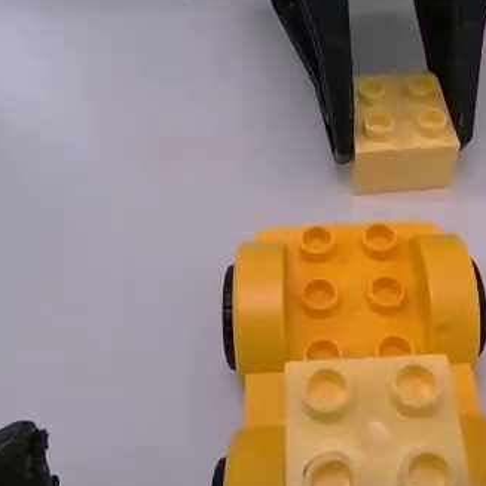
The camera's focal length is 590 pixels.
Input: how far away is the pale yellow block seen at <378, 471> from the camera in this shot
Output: 100 millimetres
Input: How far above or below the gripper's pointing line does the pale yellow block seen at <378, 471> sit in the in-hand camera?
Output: 7 millimetres down
